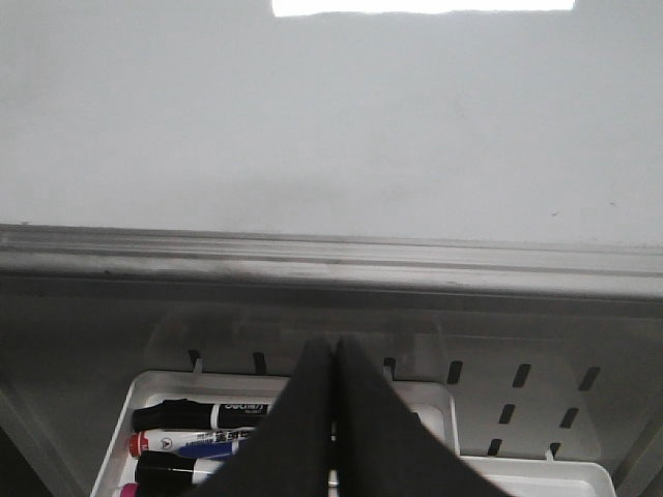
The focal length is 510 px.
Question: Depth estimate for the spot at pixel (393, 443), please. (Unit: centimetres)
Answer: 7.3

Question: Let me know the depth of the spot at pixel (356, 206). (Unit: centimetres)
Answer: 20.3

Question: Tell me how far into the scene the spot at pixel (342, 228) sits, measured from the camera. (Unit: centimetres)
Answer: 20.3

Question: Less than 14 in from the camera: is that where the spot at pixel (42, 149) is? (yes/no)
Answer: Yes.

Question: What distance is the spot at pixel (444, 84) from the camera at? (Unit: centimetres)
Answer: 20.4

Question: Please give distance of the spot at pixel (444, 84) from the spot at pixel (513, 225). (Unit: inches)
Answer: 2.5

